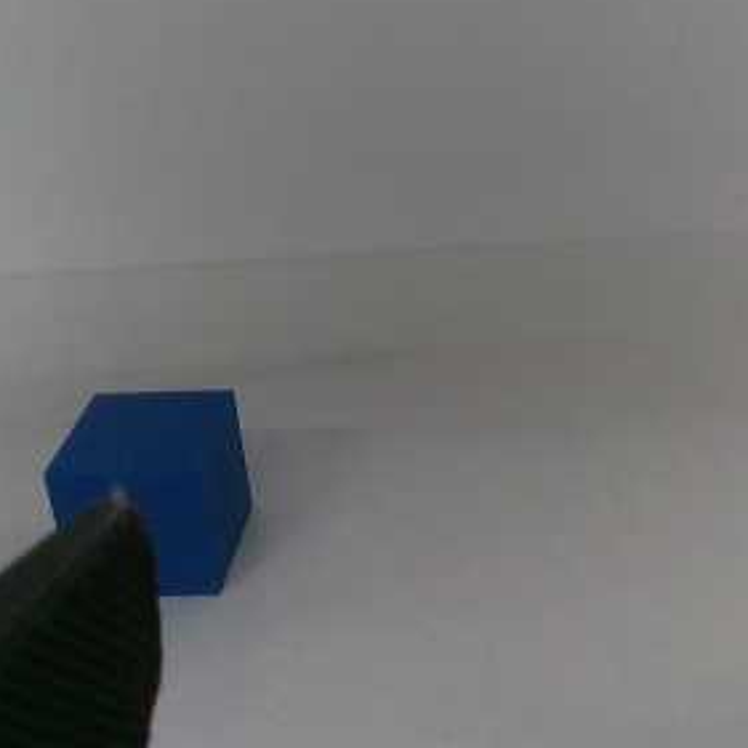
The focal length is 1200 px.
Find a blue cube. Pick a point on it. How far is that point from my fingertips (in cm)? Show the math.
Where the fingertips would meet: pixel (525, 587), depth ≈ 11.9 cm
Blue cube: pixel (153, 445), depth ≈ 40.0 cm
Forward = object depth − fingertip depth = 40.0 − 11.9 = 28.1 cm
Right of the fingertips ≈ -10.8 cm
Down from the fingertips ≈ 2.8 cm
Distance = √(forward² + right² + down²) = √(28.1² + (-10.8)² + 2.8²) = 30.2 cm
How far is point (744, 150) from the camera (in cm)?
65.0
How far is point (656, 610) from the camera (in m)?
0.396
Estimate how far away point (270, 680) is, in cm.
37.2
